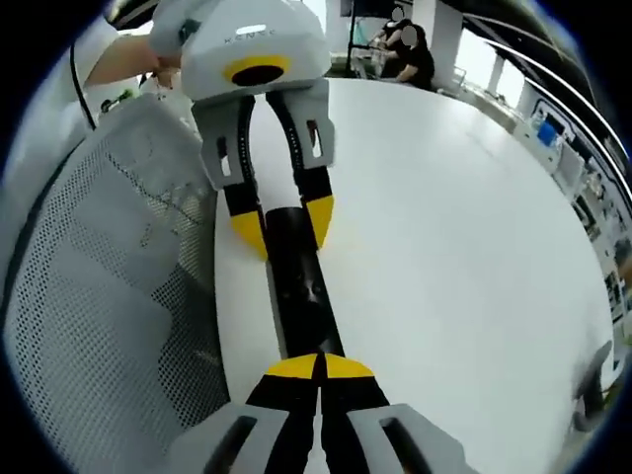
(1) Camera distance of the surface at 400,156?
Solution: ~27.0 centimeters
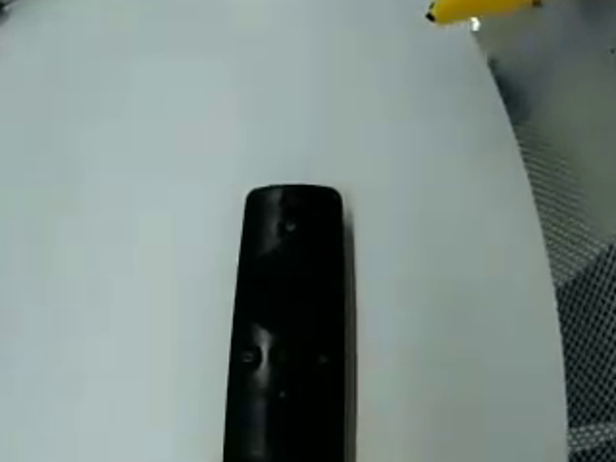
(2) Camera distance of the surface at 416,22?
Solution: ~25.0 centimeters
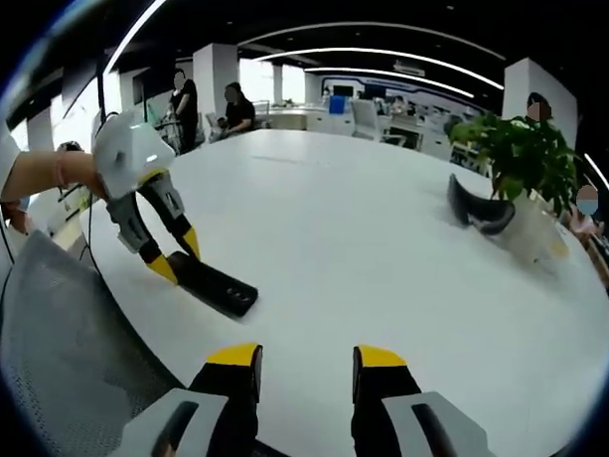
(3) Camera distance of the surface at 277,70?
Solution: ~352.7 centimeters
